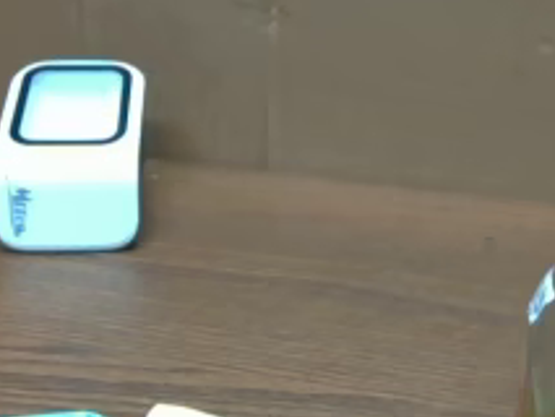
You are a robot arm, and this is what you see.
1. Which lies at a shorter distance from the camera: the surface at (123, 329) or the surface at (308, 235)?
the surface at (123, 329)
